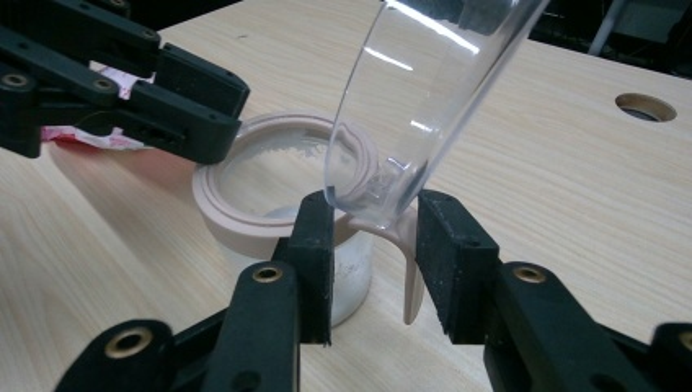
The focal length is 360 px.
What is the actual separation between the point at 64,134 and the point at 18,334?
0.181 meters

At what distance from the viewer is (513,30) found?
0.210 feet

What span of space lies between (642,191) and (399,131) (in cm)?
27.9

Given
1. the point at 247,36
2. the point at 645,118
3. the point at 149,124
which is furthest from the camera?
the point at 247,36

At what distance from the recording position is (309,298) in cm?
7.4

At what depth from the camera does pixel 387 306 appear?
204 millimetres

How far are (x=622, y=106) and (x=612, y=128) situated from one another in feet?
0.223

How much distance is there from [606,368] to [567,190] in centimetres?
25.5

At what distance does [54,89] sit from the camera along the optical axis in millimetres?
122

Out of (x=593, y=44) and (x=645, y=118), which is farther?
(x=593, y=44)

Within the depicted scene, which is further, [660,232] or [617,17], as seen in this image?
[617,17]

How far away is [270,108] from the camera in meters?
0.346

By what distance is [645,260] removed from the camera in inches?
8.73

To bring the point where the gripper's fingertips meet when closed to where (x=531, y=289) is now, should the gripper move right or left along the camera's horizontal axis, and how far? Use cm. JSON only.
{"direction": "right", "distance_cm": 2.5}

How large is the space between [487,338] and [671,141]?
346 millimetres

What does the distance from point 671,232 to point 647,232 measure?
0.052ft

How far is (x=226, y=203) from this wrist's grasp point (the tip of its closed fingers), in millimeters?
64

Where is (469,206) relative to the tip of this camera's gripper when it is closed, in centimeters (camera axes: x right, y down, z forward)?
(8.0, 0.1, 14.3)

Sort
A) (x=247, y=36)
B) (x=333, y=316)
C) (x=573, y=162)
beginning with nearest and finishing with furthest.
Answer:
1. (x=333, y=316)
2. (x=573, y=162)
3. (x=247, y=36)

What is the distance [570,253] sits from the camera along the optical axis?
22.6 cm

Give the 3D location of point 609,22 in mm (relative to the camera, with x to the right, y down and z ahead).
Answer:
(988, -649, 1317)

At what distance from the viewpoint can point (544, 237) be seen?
0.235 metres

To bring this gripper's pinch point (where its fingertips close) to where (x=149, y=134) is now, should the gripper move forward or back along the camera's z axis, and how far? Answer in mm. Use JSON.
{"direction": "forward", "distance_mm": 26}

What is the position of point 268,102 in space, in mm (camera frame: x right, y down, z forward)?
(-77, -93, 354)

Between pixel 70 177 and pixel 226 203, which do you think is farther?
pixel 70 177

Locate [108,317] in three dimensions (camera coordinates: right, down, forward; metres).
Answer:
(-0.137, 0.071, 0.204)

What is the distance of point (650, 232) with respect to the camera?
0.236m
